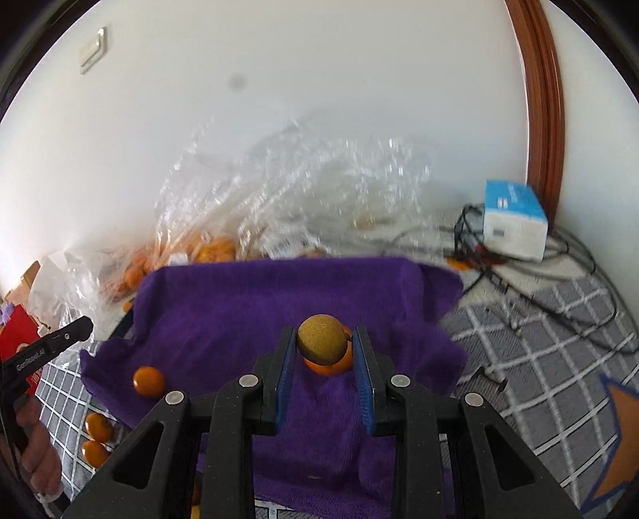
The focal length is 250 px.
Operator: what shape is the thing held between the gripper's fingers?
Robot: it's roundish, like a slightly oval ball.
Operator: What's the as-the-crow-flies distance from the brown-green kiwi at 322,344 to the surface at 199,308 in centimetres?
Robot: About 21.4 cm
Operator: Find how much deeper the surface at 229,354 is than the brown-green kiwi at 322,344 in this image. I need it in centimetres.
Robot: About 9.0 cm
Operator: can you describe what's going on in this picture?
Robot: a black two-fingered gripper is holding a round brownish fruit over a purple towel, with small orange fruits scattered around. behind it are clear plastic bags with more orange fruit inside, plus a blue and white box and some black cables against a white wall. part of a person's hand shows at the left edge.
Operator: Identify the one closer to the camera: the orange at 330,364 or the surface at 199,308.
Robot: The orange at 330,364
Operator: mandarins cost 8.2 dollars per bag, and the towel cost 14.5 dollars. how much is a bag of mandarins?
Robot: 8.2 dollars
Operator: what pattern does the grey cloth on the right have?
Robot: it has a grid of pale lines, with a star design near the right edge.
